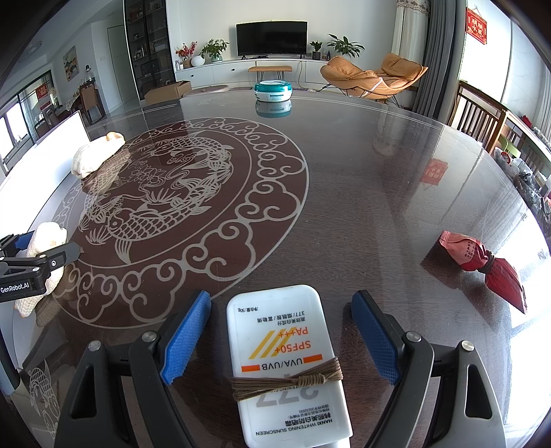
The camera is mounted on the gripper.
| farther of the spot at 212,95 and the spot at 308,389 | The spot at 212,95 |
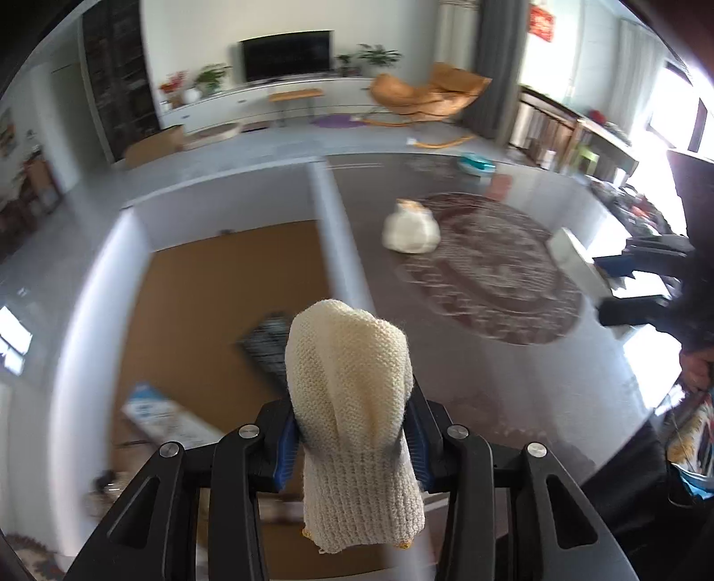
| farther of the spot at 298,127 and the spot at 211,270 | The spot at 298,127 |
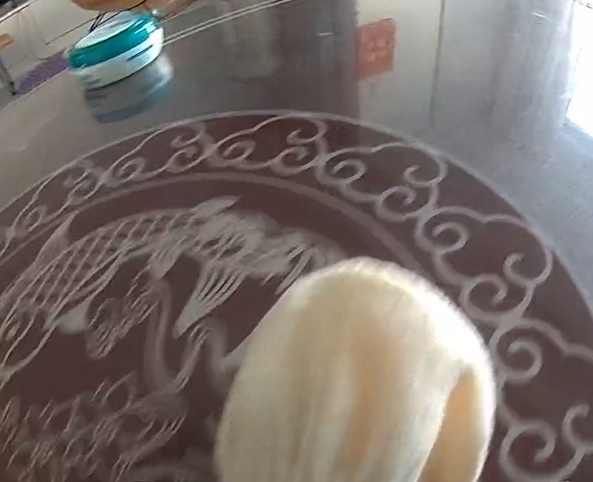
| farther of the spot at 191,481 and the spot at 273,430 | The spot at 191,481 |
